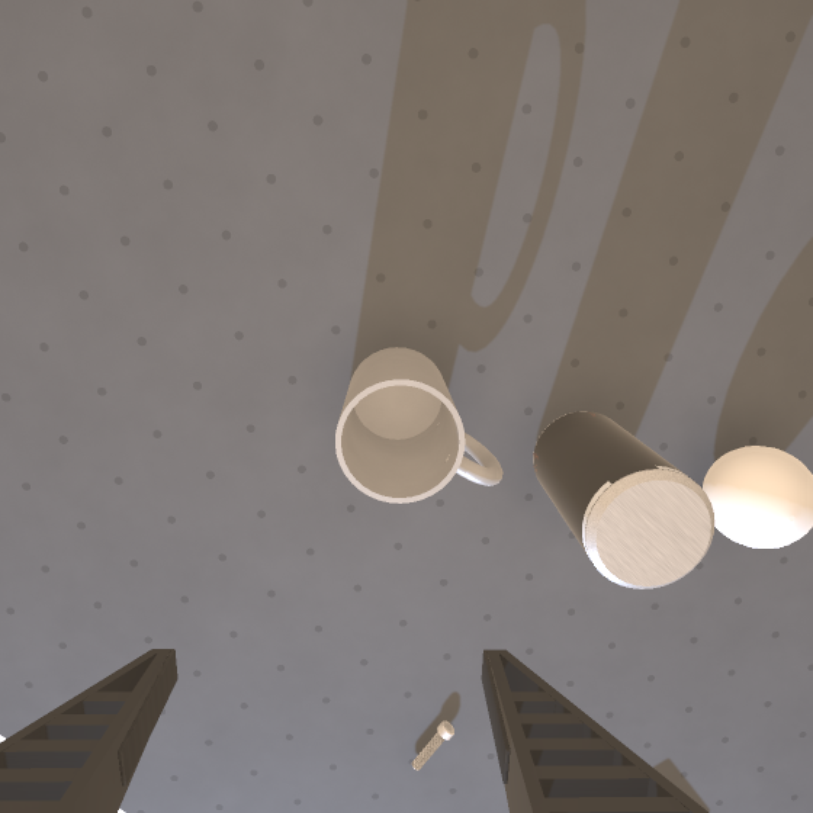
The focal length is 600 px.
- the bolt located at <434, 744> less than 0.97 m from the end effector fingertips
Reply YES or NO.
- YES.
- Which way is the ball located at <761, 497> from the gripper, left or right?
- Going by the photo, right.
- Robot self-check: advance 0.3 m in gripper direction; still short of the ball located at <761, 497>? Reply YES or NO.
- NO.
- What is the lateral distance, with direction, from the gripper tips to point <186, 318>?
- Just about 0.120 m left.
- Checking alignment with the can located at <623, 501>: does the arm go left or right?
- Right.
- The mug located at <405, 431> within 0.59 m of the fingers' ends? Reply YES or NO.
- YES.
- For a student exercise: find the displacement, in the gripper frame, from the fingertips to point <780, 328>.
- Travel 0.272 m right, 0.021 m up and 0.294 m forward.
